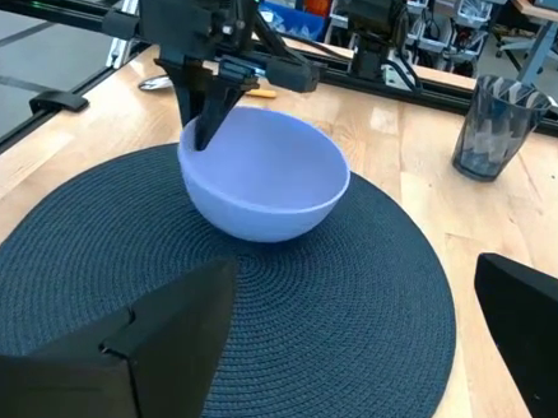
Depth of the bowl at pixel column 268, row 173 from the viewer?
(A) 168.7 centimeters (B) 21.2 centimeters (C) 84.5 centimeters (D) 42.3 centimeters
D
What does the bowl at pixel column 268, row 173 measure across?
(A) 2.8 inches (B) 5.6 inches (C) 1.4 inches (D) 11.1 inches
B
